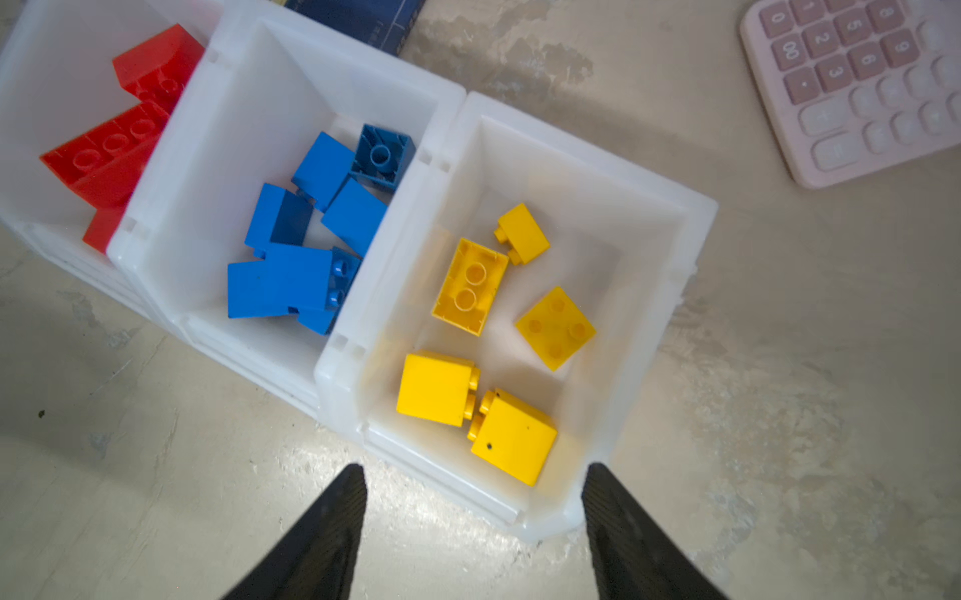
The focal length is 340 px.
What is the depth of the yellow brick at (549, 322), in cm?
17.6
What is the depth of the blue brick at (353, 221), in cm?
19.5
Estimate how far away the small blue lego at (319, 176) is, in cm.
21.7
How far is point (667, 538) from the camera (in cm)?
6.8
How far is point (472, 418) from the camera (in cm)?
20.0
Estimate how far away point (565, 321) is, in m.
0.18
